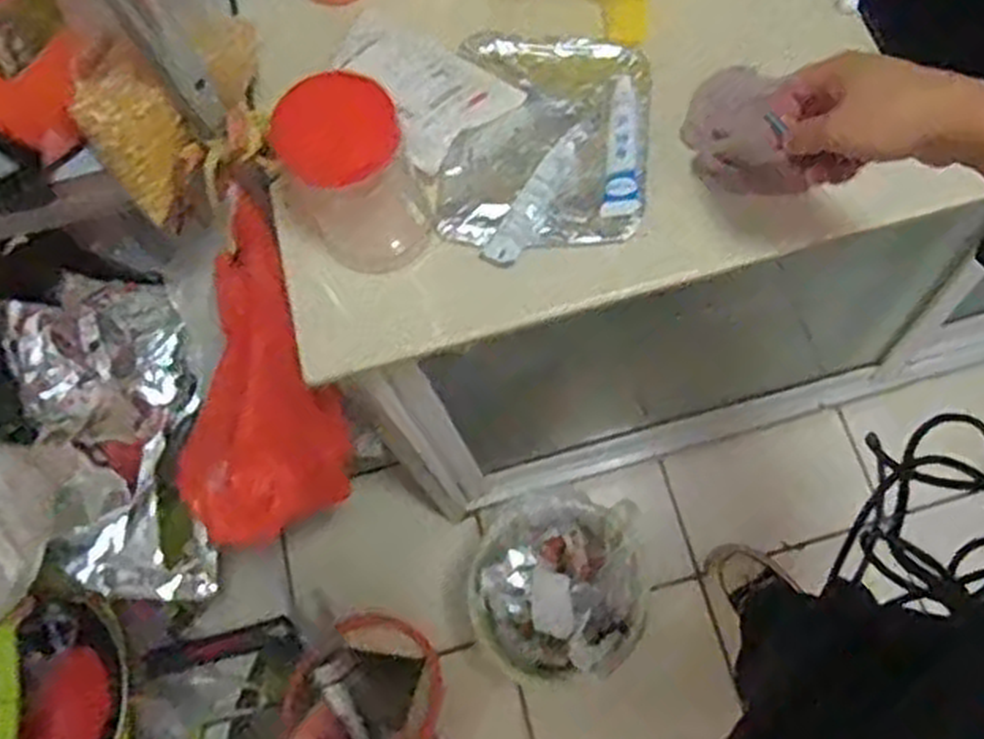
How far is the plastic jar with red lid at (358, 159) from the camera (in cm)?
66.9
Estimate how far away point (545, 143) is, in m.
0.75
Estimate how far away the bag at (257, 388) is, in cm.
87.5
